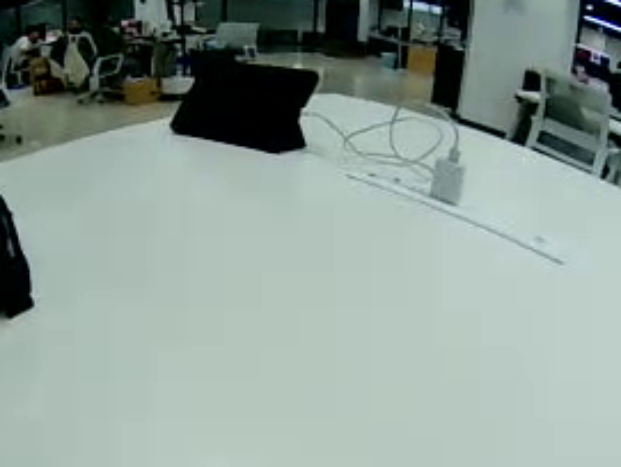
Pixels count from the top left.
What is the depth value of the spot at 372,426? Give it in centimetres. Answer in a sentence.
Measured from the camera, the spot at 372,426 is 25.7 centimetres away.
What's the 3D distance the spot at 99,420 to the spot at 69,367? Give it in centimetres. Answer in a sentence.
The spot at 69,367 lies at a distance from the spot at 99,420 of about 5.4 centimetres.
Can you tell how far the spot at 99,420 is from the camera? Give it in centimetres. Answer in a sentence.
The spot at 99,420 sits 23.5 centimetres from the camera.
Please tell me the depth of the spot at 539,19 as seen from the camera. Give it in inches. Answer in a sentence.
The estimated depth of the spot at 539,19 from the camera is 177.1 inches.
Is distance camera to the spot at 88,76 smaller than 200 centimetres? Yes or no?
No
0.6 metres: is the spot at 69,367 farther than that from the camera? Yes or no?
No
